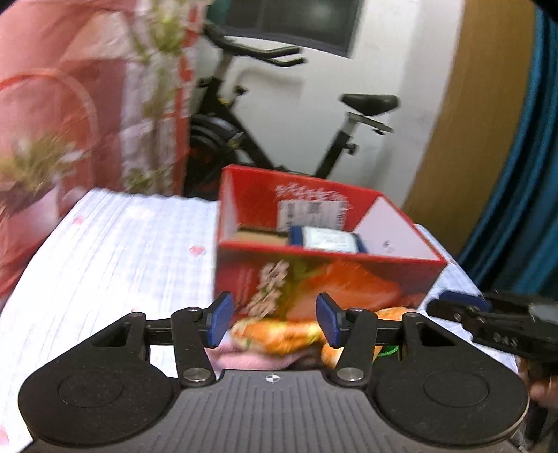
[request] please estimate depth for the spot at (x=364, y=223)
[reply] The camera sees the spot at (x=364, y=223) at a depth of 496 mm.
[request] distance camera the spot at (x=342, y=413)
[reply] From where the picture was taken, the spot at (x=342, y=413) is about 46 mm away.
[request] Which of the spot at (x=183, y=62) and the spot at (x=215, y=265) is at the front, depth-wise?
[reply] The nearer to the camera, of the spot at (x=183, y=62) and the spot at (x=215, y=265), is the spot at (x=215, y=265).
